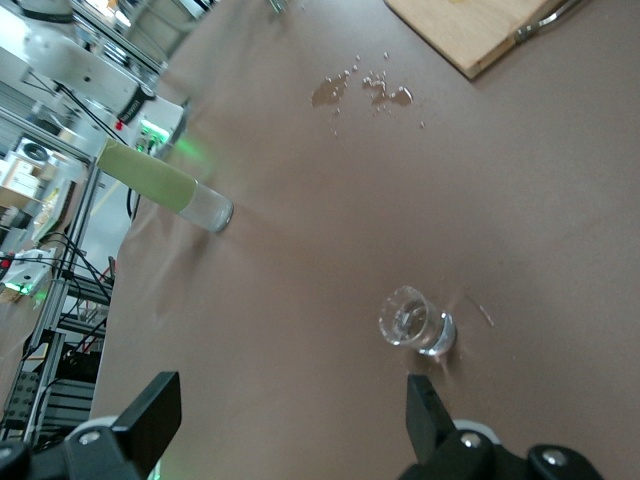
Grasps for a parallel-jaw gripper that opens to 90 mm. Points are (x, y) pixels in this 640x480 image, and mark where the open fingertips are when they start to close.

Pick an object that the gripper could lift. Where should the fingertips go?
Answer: [[397, 357], [430, 285]]

